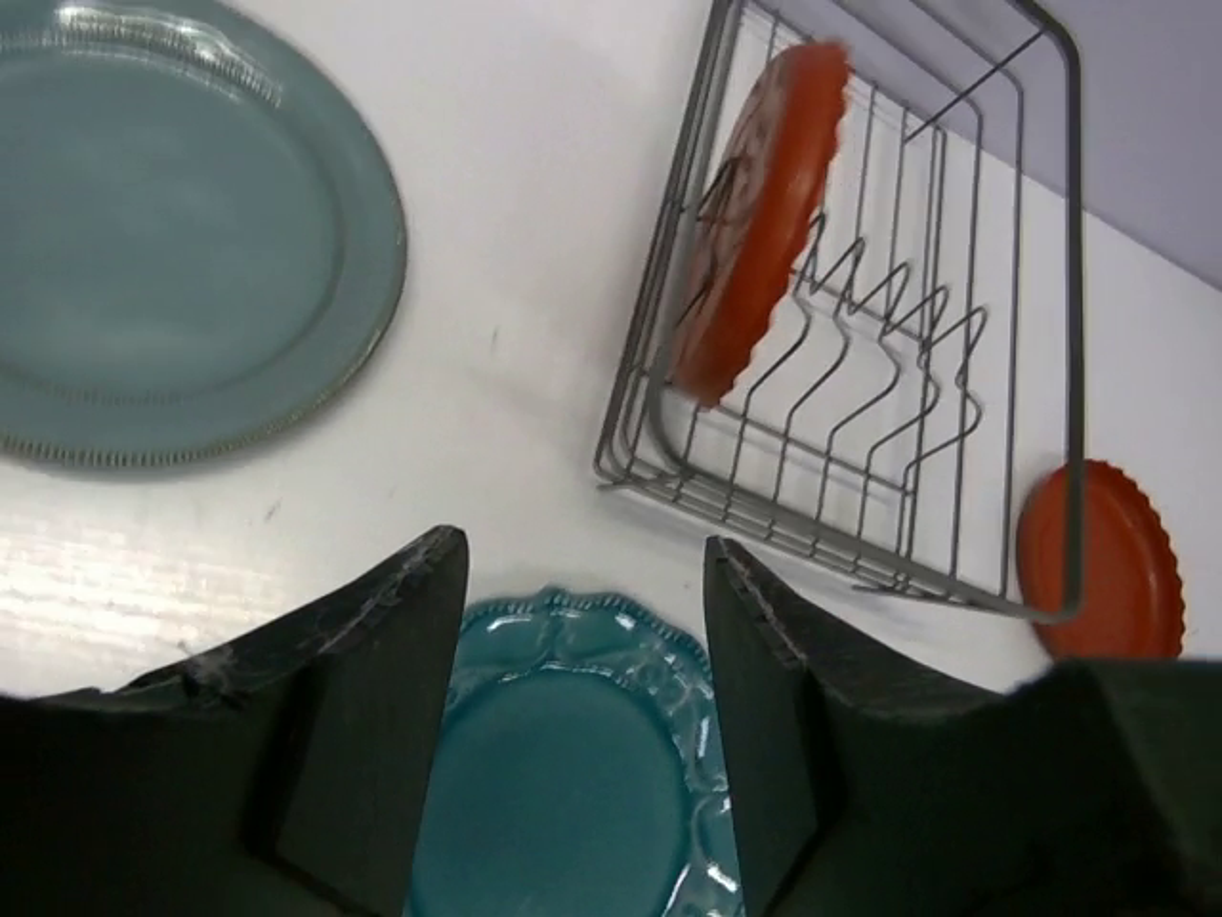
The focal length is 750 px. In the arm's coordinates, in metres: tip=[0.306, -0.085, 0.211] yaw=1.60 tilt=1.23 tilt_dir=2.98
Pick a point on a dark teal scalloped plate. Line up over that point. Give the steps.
Dark teal scalloped plate: pixel (579, 803)
Going straight down, the gripper lands at: (374, 625)
Gap right in the picture ≈ 0.097 m
Gap up in the picture ≈ -0.074 m
Picture right, in the arm's axes = (cos(yaw), sin(yaw)) = (cos(1.60), sin(1.60)) = (-0.029, 1.000)
Picture up, in the arm's axes = (-sin(yaw), cos(yaw)) = (-1.000, -0.029)
Move = gap right · picture right + gap up · picture up = 0.097 · (-0.029, 1.000) + (-0.074) · (-1.000, -0.029) = (0.071, 0.099) m
New position = tip + move = (0.306, -0.085) + (0.071, 0.099) = (0.377, 0.014) m
Distance to move = √(0.071² + 0.099²) = 0.122 m
Lined up before moving (within 0.02 m)? 0.122 ≥ 0.02, so no
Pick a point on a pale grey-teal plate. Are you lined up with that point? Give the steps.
Pale grey-teal plate: pixel (205, 243)
Going straight down, the gripper lands at: (374, 625)
Gap right in the picture ≈ -0.089 m
Gap up in the picture ≈ 0.155 m
Picture right, in the arm's axes = (cos(yaw), sin(yaw)) = (cos(1.60), sin(1.60)) = (-0.029, 1.000)
Picture up, in the arm's axes = (-sin(yaw), cos(yaw)) = (-1.000, -0.029)
Move = gap right · picture right + gap up · picture up = -0.089 · (-0.029, 1.000) + 0.155 · (-1.000, -0.029) = (-0.152, -0.093) m
New position = tip + move = (0.306, -0.085) + (-0.152, -0.093) = (0.154, -0.178) m
Distance to move = √((-0.152)² + (-0.093)²) = 0.178 m
Lined up (within 0.02 m)? 0.178 ≥ 0.02, so no
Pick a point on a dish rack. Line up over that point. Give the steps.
Dish rack: pixel (888, 428)
Going straight down, the gripper lands at: (374, 625)
Gap right in the picture ≈ 0.310 m
Gap up in the picture ≈ 0.140 m
Picture right, in the arm's axes = (cos(yaw), sin(yaw)) = (cos(1.60), sin(1.60)) = (-0.029, 1.000)
Picture up, in the arm's axes = (-sin(yaw), cos(yaw)) = (-1.000, -0.029)
Move = gap right · picture right + gap up · picture up = 0.310 · (-0.029, 1.000) + 0.140 · (-1.000, -0.029) = (-0.149, 0.306) m
New position = tip + move = (0.306, -0.085) + (-0.149, 0.306) = (0.157, 0.221) m
Distance to move = √((-0.149)² + 0.306²) = 0.340 m
Lined up before moving (within 0.02 m)? 0.340 ≥ 0.02, so no
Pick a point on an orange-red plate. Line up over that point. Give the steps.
Orange-red plate: pixel (753, 228)
Going straight down, the gripper lands at: (374, 625)
Gap right in the picture ≈ 0.095 m
Gap up in the picture ≈ 0.140 m
Picture right, in the arm's axes = (cos(yaw), sin(yaw)) = (cos(1.60), sin(1.60)) = (-0.029, 1.000)
Picture up, in the arm's axes = (-sin(yaw), cos(yaw)) = (-1.000, -0.029)
Move = gap right · picture right + gap up · picture up = 0.095 · (-0.029, 1.000) + 0.140 · (-1.000, -0.029) = (-0.143, 0.091) m
New position = tip + move = (0.306, -0.085) + (-0.143, 0.091) = (0.163, 0.006) m
Distance to move = √((-0.143)² + 0.091²) = 0.169 m
Lined up before moving (within 0.02 m)? 0.169 ≥ 0.02, so no
